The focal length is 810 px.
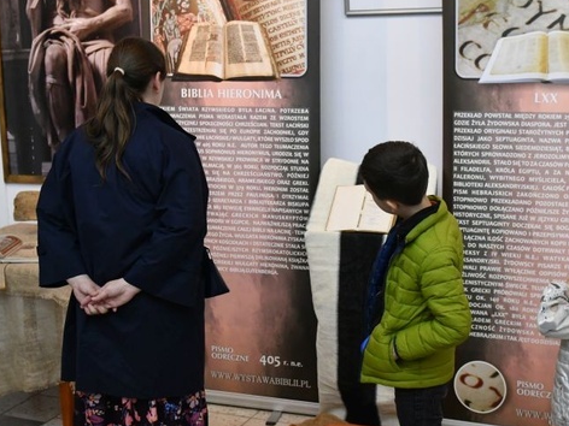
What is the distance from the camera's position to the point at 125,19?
12.5ft

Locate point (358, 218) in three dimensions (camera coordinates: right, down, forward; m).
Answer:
(0.28, 0.02, 3.11)

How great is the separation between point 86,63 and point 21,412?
161cm

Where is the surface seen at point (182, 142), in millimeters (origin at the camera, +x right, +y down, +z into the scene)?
(-269, -187, 2176)

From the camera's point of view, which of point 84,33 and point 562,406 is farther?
point 84,33

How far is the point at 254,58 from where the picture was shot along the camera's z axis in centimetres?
329

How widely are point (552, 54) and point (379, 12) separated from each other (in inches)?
30.1

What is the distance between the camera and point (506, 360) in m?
3.07

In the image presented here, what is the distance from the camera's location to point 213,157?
11.3 feet

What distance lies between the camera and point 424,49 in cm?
322

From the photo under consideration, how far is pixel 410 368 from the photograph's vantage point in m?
2.10

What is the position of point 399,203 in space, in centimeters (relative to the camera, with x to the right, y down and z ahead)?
(30, -2, 207)

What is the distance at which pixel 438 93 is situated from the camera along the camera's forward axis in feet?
10.6

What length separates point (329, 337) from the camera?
3147 millimetres

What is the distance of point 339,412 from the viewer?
3.22 meters

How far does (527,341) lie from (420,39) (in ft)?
4.12

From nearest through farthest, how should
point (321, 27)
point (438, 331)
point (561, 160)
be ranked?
1. point (438, 331)
2. point (561, 160)
3. point (321, 27)

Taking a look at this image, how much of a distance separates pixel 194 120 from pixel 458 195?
1.16 m

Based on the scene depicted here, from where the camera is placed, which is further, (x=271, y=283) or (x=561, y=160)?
(x=271, y=283)

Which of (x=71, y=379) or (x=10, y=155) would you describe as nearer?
(x=71, y=379)

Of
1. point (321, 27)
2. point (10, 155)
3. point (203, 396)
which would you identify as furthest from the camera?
point (10, 155)

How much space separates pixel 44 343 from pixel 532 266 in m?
1.94

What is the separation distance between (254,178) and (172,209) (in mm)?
1293
